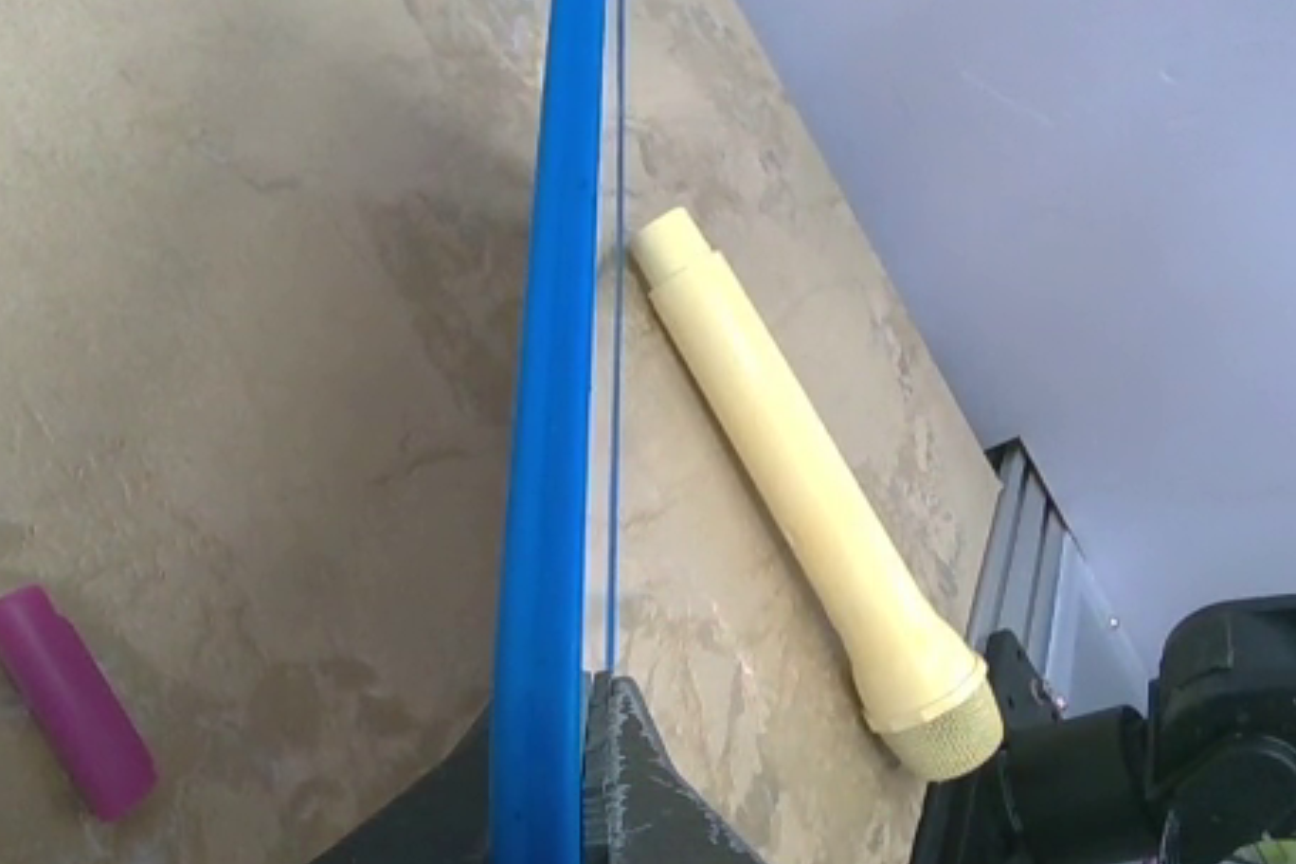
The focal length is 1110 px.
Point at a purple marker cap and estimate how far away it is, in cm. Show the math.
Position in the image: (66, 692)
Endpoints: (7, 596), (134, 805)
Span in the image = √((134 − 7)² + (805 − 596)²) = 245 px
Physical span ≈ 4.1 cm
Distance from the camera = focal length × physical span / span in the image = 1110 × 4.1 / 245 = 18.6 cm
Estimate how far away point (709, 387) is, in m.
0.40
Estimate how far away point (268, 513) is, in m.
0.24
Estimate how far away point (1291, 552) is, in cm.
68.0
